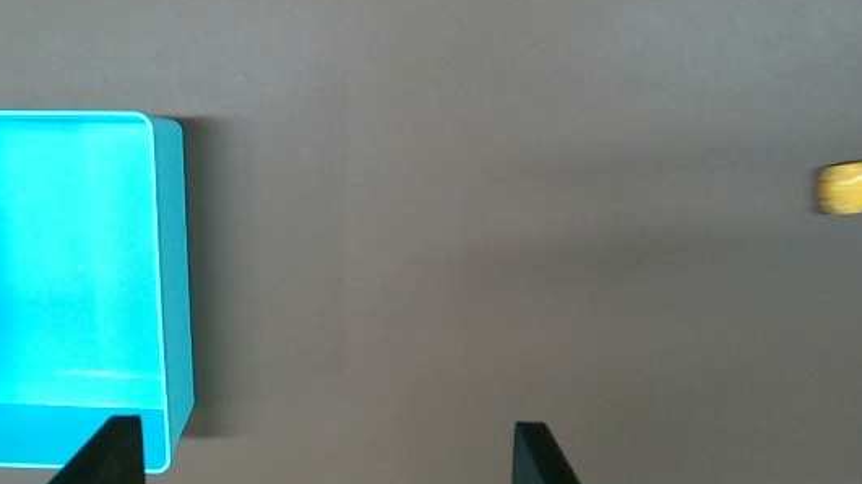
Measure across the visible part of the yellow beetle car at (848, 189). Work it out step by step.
True size ≈ 5.1 cm
Endpoints: (848, 161), (848, 215)
Apparent size = 215 − 161 = 54 px
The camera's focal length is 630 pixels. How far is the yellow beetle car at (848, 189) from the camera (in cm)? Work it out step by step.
Distance from the camera = focal length × true size ÷ apparent size = 630 × 5.1 ÷ 54 = 59.5 cm
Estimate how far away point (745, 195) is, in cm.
59.6
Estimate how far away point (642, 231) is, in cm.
60.5
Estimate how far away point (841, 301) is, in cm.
61.0
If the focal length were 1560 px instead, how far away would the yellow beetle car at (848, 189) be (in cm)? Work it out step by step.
Distance from the camera = focal length × true size ÷ apparent size = 1560 × 5.1 ÷ 54 = 147.3 cm
